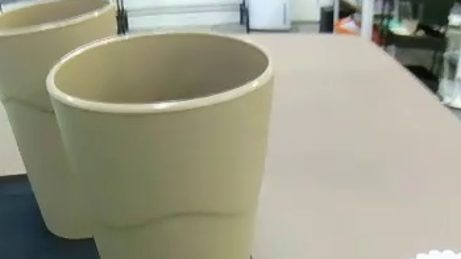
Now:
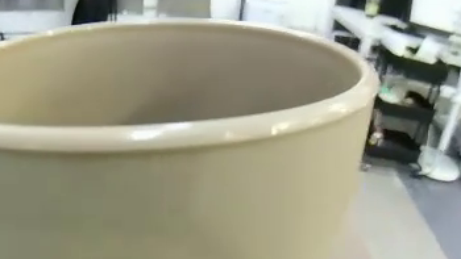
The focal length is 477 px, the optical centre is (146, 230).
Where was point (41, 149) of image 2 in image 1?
moved
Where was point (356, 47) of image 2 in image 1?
out of view
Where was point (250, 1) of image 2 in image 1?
out of view
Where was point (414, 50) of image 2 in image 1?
out of view
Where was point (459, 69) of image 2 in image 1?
out of view
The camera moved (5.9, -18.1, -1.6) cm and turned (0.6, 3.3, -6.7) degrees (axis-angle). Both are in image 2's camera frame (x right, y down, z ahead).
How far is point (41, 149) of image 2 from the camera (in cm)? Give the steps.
Same point in image 1: it moved, so can't triangulate
Estimated depth ≈ 5.7 cm
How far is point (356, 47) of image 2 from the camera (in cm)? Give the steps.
Same point in image 1: out of view, so can't triangulate
Estimated depth ≈ 268.1 cm
